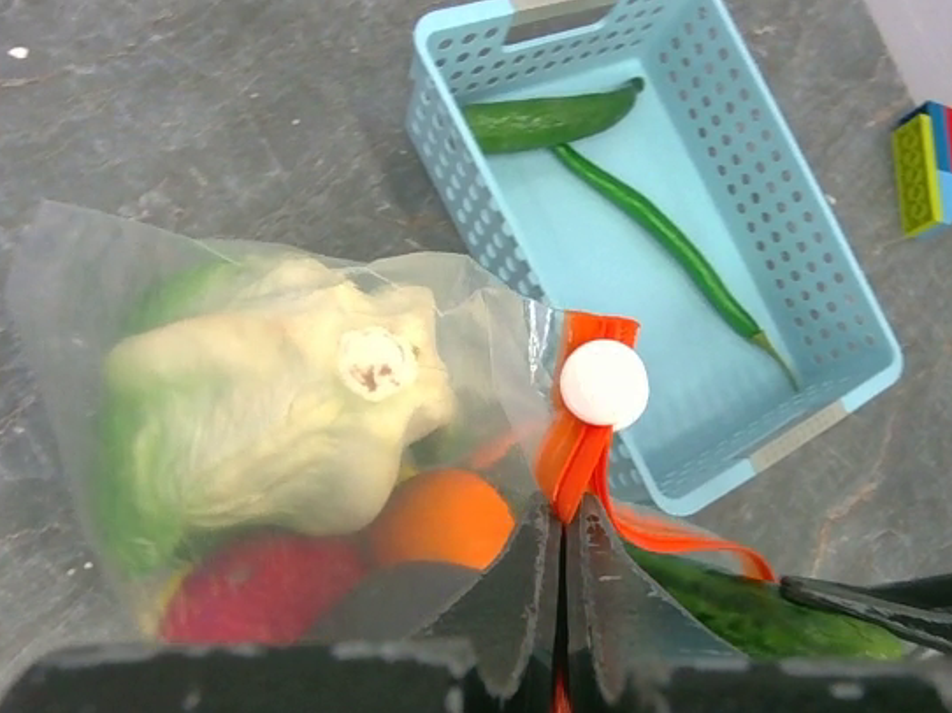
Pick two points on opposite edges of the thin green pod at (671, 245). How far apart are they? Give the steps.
Real span ≈ 19.2 cm
Endpoints: (567, 144), (770, 341)
Span in the image = √((770 − 567)² + (341 − 144)²) = 283 px
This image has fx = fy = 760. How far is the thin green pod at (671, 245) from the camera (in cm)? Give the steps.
Depth = focal length × real span ÷ span in the image = 760 × 19.2 ÷ 283 = 51.6 cm
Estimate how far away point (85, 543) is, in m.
0.358
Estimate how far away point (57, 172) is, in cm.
38.5
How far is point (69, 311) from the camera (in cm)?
36.6
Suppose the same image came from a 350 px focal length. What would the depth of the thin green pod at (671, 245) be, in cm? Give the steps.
Depth = focal length × real span ÷ span in the image = 350 × 19.2 ÷ 283 = 23.7 cm
